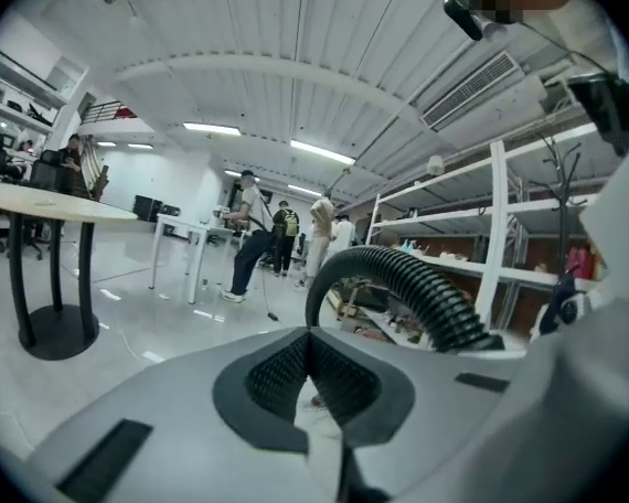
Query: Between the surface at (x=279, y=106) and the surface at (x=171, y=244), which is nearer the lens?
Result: The surface at (x=279, y=106)
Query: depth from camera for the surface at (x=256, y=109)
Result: 2.35 meters
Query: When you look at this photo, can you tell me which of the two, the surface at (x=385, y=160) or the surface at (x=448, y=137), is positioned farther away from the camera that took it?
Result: The surface at (x=385, y=160)
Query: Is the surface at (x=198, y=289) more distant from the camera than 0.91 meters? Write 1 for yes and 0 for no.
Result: 1
